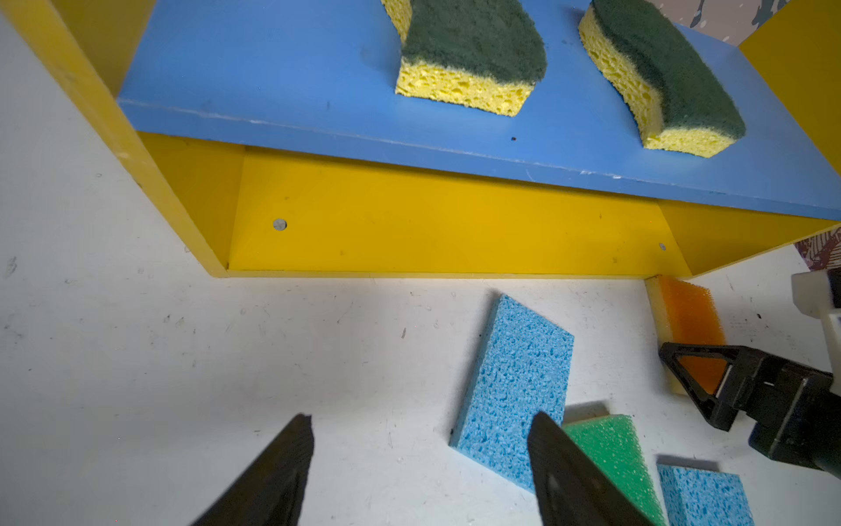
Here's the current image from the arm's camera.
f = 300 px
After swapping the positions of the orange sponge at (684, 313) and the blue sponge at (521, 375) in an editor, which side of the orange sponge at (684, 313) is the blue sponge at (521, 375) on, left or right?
Right
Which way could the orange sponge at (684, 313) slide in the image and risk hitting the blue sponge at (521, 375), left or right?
Left
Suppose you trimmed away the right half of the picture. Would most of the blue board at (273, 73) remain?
Yes
